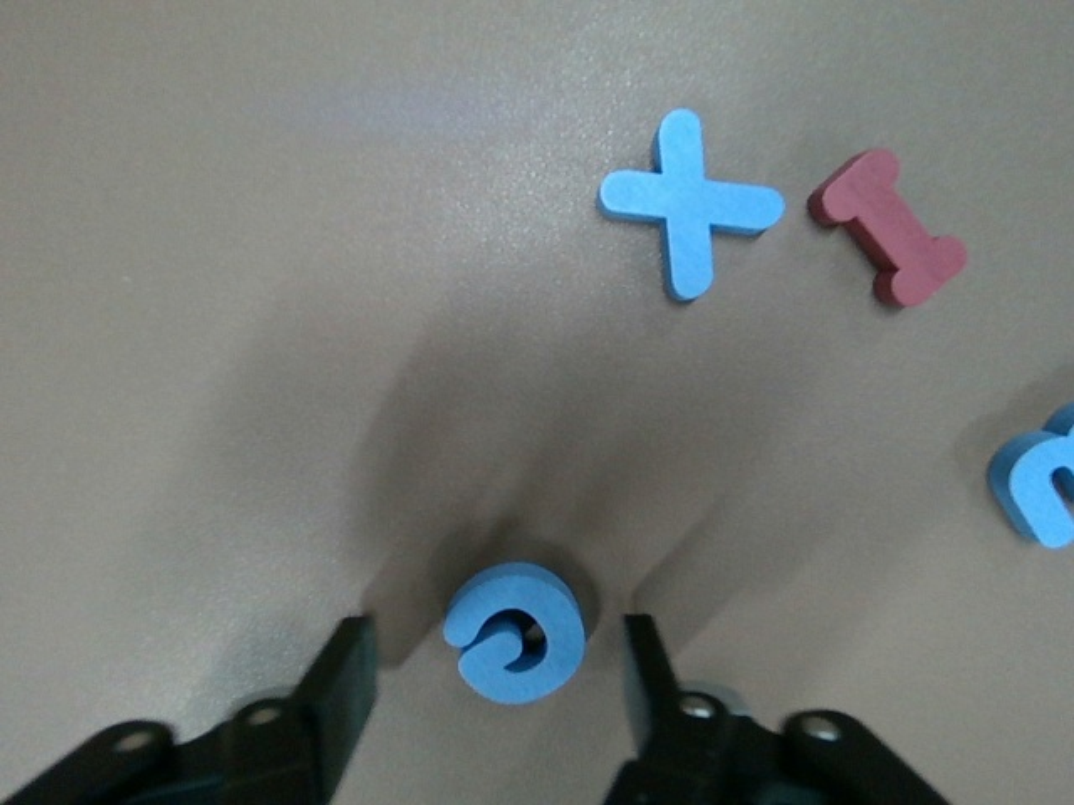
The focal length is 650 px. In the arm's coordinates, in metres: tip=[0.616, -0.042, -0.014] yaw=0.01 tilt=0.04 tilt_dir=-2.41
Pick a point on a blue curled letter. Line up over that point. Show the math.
Blue curled letter: pixel (516, 631)
Where the gripper would land: (497, 641)
Offset right in the picture ~ 0.005 m
Offset up in the picture ~ 0.009 m
Picture right, in the arm's axes = (cos(yaw), sin(yaw)) = (cos(0.01), sin(0.01)) = (1.000, 0.010)
Picture up, in the arm's axes = (-sin(yaw), cos(yaw)) = (-0.010, 1.000)
Move = offset right * picture right + offset up * picture up = 0.005 * (1.000, 0.010) + 0.009 * (-0.010, 1.000) = (0.005, 0.009) m
New position = tip + move = (0.616, -0.042) + (0.005, 0.009) = (0.621, -0.033) m
Distance to move = sqrt(0.005**2 + 0.009**2) = 0.010 m
Lined up already (within 0.02 m)? 0.010 < 0.02, so yes
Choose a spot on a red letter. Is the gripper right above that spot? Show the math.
Red letter: pixel (888, 227)
Where the gripper would land: (497, 641)
Offset right in the picture ~ 0.085 m
Offset up in the picture ~ 0.099 m
Picture right, in the arm's axes = (cos(yaw), sin(yaw)) = (cos(0.01), sin(0.01)) = (1.000, 0.010)
Picture up, in the arm's axes = (-sin(yaw), cos(yaw)) = (-0.010, 1.000)
Move = offset right * picture right + offset up * picture up = 0.085 * (1.000, 0.010) + 0.099 * (-0.010, 1.000) = (0.084, 0.100) m
New position = tip + move = (0.616, -0.042) + (0.084, 0.100) = (0.700, 0.058) m
Distance to move = sqrt(0.084**2 + 0.100**2) = 0.131 m
Lined up (within 0.02 m)? 0.131 >= 0.02, so no
